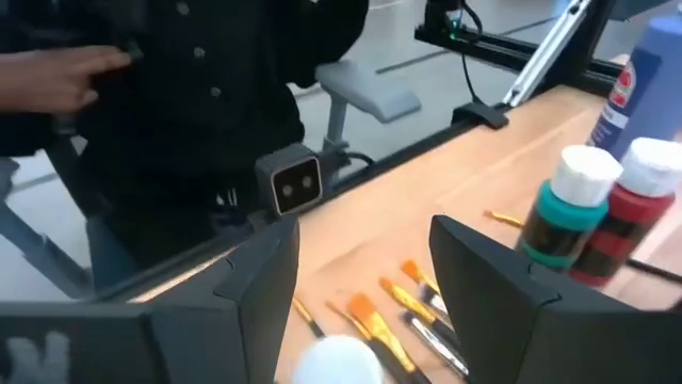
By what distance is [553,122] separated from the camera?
0.401m

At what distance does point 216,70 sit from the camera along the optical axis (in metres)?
0.529

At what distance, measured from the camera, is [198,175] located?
0.594 meters

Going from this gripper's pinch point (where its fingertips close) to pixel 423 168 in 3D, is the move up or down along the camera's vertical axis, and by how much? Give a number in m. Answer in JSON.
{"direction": "up", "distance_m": 0.044}

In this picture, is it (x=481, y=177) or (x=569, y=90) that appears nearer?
(x=481, y=177)

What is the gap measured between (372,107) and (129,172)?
42.7 cm

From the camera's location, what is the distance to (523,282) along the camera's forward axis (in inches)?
2.59

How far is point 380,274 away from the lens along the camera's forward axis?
0.810 feet

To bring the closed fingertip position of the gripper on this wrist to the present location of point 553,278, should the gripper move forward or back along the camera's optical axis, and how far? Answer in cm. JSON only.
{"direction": "back", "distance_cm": 4.2}

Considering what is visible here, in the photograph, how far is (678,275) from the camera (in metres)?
0.233

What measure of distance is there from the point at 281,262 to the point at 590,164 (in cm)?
17.1

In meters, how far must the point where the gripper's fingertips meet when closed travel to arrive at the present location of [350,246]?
0.160

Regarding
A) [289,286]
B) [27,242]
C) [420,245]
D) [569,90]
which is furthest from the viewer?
[27,242]

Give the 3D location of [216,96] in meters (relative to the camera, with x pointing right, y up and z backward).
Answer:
(-0.192, 0.153, -0.545)

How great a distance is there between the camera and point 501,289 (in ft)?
0.226

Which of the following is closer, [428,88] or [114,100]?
[114,100]

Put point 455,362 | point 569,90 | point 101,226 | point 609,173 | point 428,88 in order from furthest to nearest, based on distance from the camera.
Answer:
point 428,88, point 101,226, point 569,90, point 455,362, point 609,173

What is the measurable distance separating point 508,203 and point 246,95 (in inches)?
17.80

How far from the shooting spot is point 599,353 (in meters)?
0.047

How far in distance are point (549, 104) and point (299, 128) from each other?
18.46 inches

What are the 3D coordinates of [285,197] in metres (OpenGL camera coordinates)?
(-0.042, -0.003, -0.274)

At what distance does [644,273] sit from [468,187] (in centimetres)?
13.7

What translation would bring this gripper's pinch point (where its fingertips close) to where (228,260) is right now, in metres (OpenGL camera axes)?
(-0.034, 0.004, 0.036)

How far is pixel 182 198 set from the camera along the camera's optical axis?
62.1cm

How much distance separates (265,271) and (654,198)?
0.714 feet

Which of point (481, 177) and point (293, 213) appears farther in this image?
point (481, 177)

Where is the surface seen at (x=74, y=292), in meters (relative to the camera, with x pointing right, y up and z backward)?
(-0.496, -0.186, -0.644)
